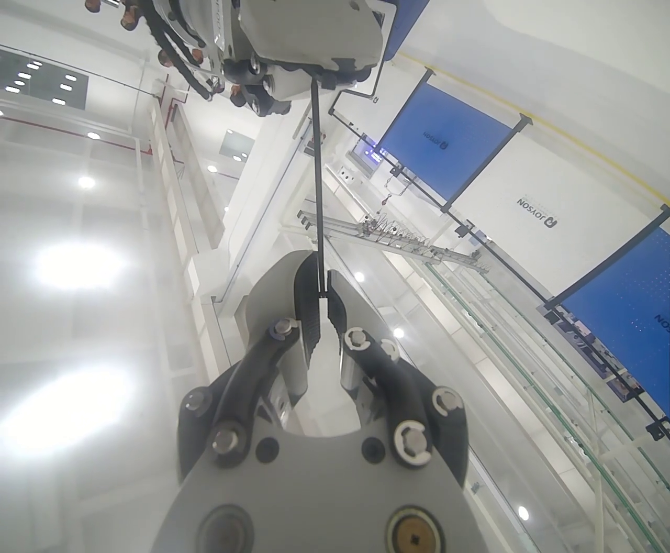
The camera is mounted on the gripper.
The distance between the lens and the point at <106, 348> is 13.8 ft.
The distance between the lens and the point at <459, 126> is 9.3 ft.
The distance between the lens and the point at <523, 387> is 14.7 ft.
